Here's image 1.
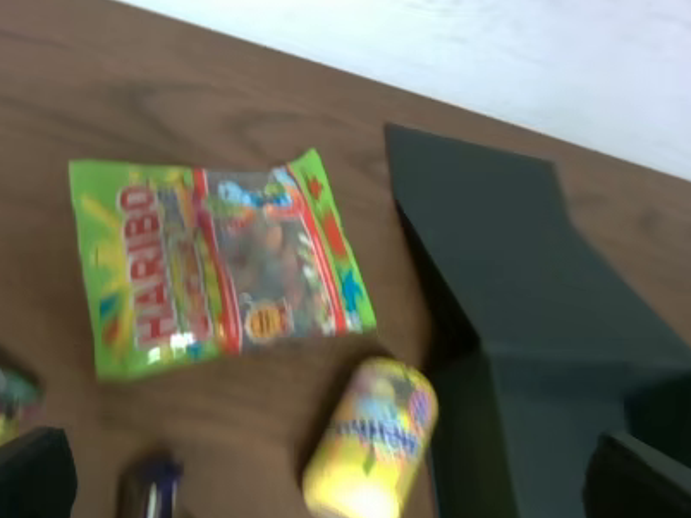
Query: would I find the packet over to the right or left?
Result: left
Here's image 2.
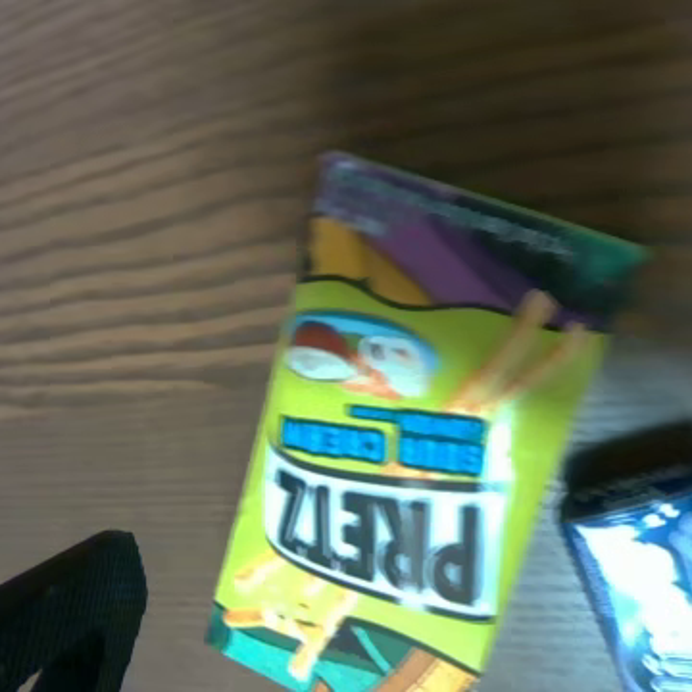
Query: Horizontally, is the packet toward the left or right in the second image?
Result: right
